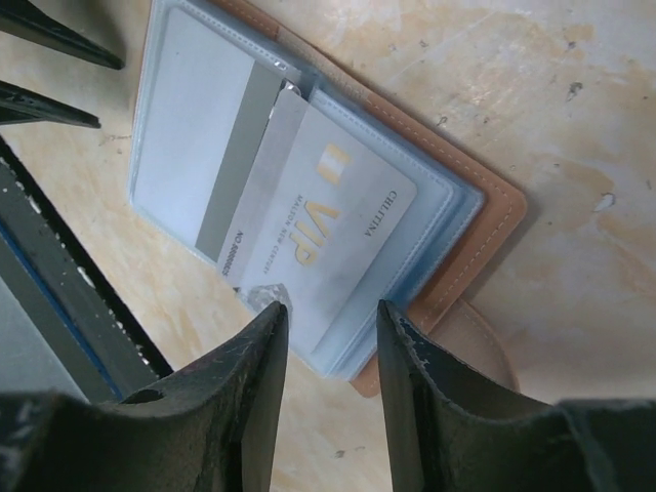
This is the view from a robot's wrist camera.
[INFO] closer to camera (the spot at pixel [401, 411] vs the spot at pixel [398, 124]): The spot at pixel [401, 411]
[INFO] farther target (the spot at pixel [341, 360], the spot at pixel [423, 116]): The spot at pixel [341, 360]
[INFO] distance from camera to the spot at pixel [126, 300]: 0.284 metres
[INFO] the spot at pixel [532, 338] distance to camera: 0.137 metres
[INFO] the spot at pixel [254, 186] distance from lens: 0.160 metres
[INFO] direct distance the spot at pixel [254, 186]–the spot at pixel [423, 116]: 0.064 metres
